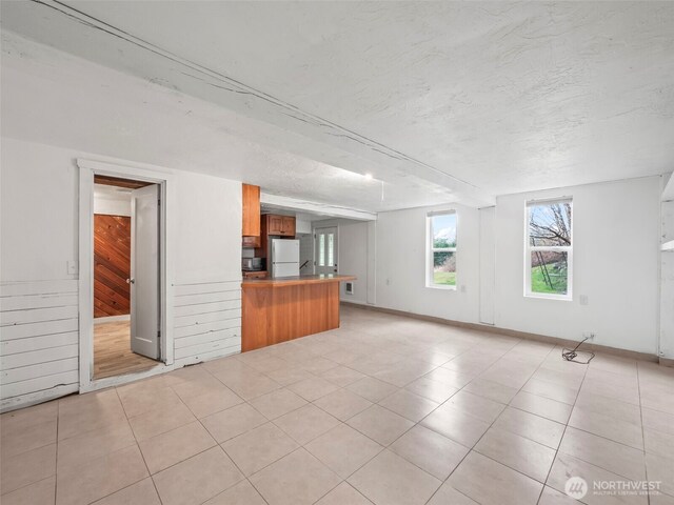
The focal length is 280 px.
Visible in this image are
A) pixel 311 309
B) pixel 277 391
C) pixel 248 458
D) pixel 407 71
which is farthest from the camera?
pixel 311 309

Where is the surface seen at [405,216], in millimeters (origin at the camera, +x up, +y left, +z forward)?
(819, -1556, 6398)

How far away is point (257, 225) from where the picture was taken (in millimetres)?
4270

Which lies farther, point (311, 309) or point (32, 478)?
point (311, 309)

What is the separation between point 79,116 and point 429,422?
361cm

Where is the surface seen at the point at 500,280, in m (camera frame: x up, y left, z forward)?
(-0.48, -2.84, 4.92)

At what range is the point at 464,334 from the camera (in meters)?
4.96

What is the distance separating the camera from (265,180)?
395 cm

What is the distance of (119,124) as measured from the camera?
7.34ft

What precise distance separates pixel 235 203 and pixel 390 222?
383 centimetres

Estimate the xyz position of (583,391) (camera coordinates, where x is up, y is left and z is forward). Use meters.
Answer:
(-1.42, -2.51, 2.89)

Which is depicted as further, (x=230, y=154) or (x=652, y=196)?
(x=652, y=196)

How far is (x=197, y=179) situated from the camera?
3.62 metres

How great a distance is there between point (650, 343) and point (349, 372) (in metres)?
3.93

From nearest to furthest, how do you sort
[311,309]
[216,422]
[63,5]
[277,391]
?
1. [63,5]
2. [216,422]
3. [277,391]
4. [311,309]

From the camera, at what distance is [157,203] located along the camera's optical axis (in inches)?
136

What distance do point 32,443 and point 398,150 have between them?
12.3ft

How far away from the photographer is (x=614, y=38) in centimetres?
131

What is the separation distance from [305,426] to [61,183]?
3215mm

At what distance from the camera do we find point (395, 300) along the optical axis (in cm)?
658

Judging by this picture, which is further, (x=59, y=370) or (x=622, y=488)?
(x=59, y=370)

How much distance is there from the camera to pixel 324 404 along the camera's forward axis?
2617 mm

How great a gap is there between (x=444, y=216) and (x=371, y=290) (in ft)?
8.27
